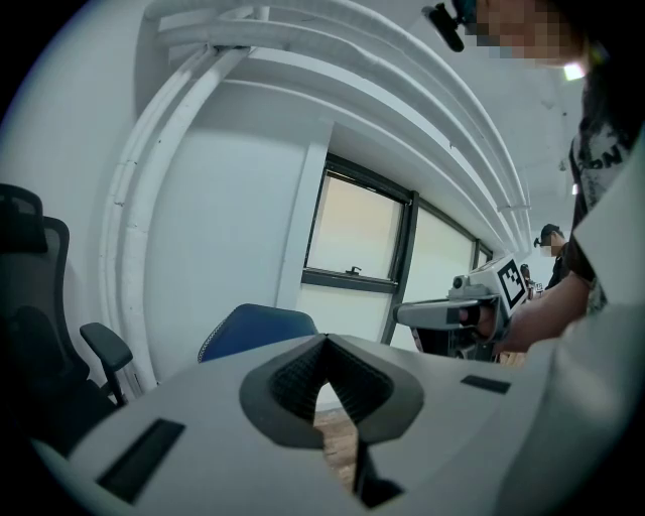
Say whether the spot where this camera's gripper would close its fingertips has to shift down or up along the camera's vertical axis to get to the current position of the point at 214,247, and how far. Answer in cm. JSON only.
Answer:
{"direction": "up", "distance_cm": 10.3}

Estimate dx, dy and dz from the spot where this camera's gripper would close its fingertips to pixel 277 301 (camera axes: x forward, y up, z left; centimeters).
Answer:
(56.9, -14.9, 21.4)

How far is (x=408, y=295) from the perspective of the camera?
1359 mm

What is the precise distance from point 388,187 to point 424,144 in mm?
465

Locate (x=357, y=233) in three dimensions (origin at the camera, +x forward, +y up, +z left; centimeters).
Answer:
(117.7, 19.9, -28.0)

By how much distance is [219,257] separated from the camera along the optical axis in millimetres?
605

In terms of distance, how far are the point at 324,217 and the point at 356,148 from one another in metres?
0.534

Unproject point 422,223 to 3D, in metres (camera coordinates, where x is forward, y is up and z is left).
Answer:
(1.368, 0.360, -1.030)

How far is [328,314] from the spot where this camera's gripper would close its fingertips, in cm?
107.9

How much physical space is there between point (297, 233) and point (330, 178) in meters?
0.644

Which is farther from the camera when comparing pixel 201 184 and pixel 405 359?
pixel 201 184

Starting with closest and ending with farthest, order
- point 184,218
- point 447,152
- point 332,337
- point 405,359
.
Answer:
1. point 405,359
2. point 332,337
3. point 184,218
4. point 447,152

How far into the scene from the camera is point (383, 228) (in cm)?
124.8

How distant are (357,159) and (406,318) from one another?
3.916 ft

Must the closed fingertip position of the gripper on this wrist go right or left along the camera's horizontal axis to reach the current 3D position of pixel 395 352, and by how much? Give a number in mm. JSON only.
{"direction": "right", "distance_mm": 34}

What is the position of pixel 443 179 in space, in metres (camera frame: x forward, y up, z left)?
(1.009, 0.673, -1.044)

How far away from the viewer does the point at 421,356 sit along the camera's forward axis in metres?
0.062

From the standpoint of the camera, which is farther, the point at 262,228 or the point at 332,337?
the point at 262,228

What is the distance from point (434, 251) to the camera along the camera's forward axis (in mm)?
1458

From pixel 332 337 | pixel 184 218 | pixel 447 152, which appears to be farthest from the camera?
pixel 447 152

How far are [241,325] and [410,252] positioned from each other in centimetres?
132.2

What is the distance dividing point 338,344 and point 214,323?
0.782 metres

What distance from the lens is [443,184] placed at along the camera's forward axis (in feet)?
3.308

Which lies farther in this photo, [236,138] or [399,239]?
[399,239]

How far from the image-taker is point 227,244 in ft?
2.005

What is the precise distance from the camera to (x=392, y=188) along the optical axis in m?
1.150

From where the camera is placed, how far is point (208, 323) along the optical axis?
0.602m
